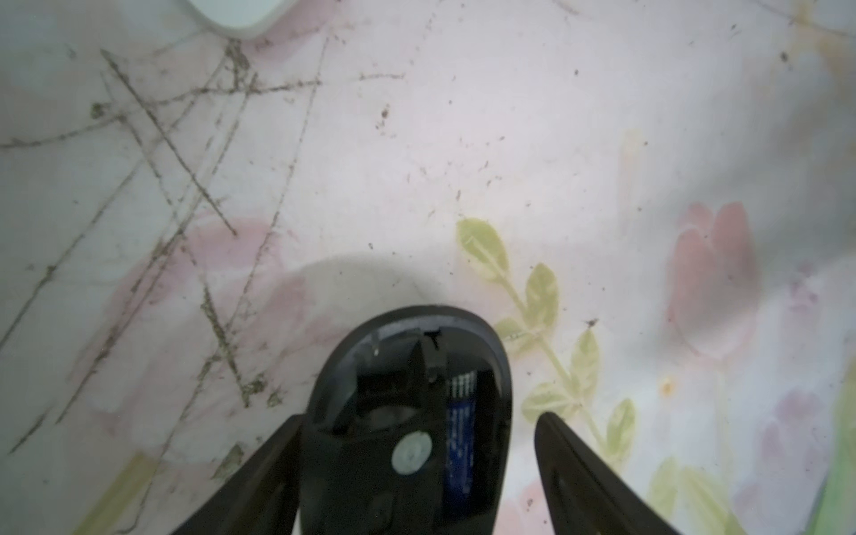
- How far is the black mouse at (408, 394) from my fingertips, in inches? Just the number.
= 1.2
